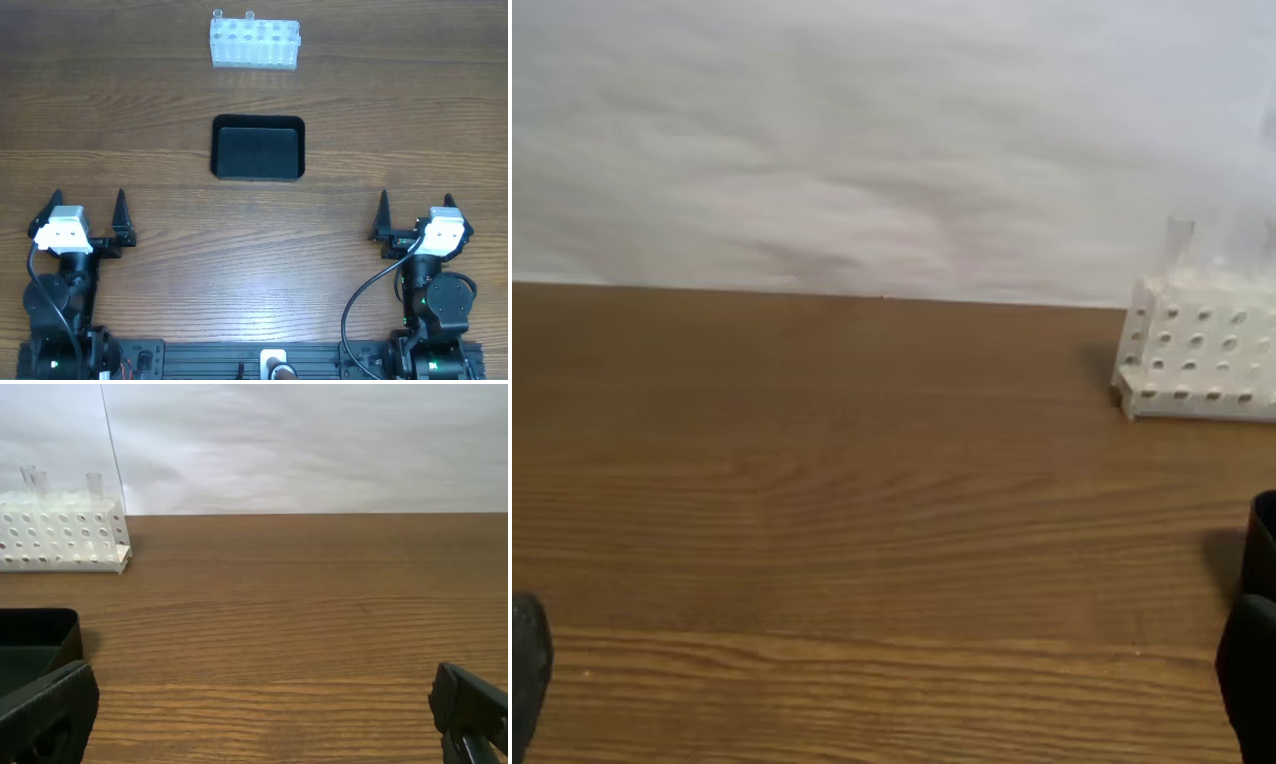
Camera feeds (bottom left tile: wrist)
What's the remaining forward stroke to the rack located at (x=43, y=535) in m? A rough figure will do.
0.30
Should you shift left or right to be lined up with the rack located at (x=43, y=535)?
left
